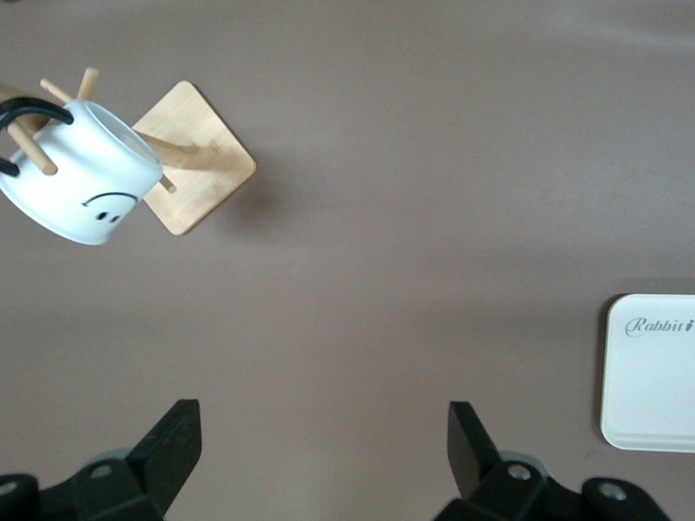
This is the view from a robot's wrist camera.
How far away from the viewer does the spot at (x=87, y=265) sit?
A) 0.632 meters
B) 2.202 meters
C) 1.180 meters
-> A)
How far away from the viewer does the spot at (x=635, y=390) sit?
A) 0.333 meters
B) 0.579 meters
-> B)
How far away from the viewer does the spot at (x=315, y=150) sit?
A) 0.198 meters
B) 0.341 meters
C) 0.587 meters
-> C)
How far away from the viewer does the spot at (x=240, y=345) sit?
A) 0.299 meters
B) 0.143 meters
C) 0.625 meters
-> C)
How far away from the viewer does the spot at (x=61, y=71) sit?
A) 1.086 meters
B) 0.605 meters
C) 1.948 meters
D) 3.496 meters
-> B)
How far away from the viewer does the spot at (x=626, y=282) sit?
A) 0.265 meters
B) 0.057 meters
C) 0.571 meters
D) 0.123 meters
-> C)
